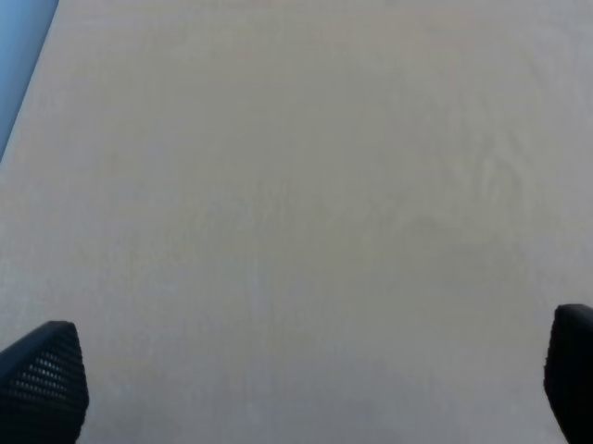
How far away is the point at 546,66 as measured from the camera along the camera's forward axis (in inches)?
19.46

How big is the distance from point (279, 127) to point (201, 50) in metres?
0.12

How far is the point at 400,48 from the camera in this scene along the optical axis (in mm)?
515

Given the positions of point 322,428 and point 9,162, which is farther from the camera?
point 9,162

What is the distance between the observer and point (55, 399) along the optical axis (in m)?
0.11

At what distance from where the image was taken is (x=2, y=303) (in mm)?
388

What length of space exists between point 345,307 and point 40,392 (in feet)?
0.95

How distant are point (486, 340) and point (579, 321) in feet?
0.89

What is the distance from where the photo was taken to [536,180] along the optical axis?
0.43 m

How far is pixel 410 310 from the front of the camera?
37.6 cm

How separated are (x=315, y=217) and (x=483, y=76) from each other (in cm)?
20.4

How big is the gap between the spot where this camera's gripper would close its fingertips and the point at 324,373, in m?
0.24

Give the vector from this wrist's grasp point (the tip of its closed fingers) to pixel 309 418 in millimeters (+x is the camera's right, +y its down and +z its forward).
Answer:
(2, 89, 221)

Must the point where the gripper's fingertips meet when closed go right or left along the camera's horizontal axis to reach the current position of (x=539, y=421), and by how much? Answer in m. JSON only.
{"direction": "right", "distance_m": 0.138}

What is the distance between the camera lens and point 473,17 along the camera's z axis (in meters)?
0.53

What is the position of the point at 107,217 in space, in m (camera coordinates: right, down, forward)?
(-0.143, -0.004, 0.425)

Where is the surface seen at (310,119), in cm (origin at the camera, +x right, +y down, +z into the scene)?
(0.9, -8.7, 47.3)

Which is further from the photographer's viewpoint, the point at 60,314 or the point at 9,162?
the point at 9,162

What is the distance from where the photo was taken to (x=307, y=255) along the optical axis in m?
0.40

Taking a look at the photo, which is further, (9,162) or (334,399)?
(9,162)

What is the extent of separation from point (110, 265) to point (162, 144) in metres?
0.11

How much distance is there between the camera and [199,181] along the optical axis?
44.1cm

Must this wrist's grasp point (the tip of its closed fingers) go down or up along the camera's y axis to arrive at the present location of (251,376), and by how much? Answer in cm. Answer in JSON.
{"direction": "down", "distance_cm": 6.8}

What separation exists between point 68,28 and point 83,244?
25.2 centimetres

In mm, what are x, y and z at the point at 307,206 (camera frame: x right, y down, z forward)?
(6, -13, 425)
